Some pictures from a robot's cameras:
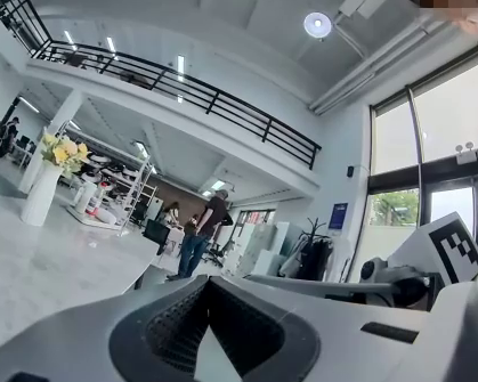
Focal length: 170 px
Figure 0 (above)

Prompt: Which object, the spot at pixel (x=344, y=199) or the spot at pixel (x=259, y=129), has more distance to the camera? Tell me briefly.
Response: I'd go with the spot at pixel (x=259, y=129).

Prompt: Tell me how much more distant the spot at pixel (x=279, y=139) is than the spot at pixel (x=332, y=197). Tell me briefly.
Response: Roughly 0.68 m.

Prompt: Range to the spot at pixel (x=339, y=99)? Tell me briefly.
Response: Approximately 3.70 m.

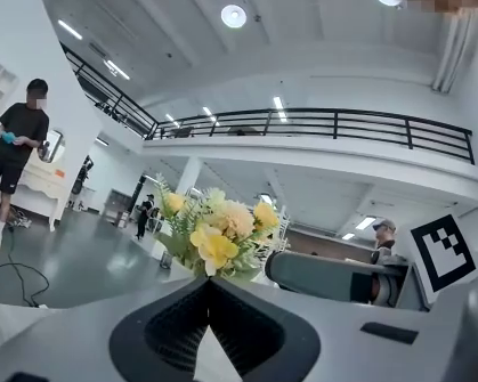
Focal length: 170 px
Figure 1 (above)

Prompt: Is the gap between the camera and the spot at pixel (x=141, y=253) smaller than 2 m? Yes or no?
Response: No.

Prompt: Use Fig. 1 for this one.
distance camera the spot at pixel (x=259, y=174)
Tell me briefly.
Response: Its depth is about 4.35 m.

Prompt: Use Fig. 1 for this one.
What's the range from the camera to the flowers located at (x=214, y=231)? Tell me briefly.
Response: 0.18 m or so.

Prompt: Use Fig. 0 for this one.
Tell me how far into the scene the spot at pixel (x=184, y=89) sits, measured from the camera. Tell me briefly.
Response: Around 3.40 m.

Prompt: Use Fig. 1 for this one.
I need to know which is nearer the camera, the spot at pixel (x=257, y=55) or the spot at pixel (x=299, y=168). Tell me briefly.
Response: That would be the spot at pixel (x=299, y=168).

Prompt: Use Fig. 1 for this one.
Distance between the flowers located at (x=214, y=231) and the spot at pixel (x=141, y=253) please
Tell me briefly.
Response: About 3.91 m.

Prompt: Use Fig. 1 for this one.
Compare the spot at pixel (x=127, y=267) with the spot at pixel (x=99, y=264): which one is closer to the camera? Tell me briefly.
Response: The spot at pixel (x=99, y=264), I think.

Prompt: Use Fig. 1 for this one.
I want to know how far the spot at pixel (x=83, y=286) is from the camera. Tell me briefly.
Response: I'd say 1.20 m.

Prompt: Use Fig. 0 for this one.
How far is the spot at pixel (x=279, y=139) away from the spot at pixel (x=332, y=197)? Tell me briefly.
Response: approx 1.70 m

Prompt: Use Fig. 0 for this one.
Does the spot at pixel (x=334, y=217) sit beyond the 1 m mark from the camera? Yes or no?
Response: Yes.

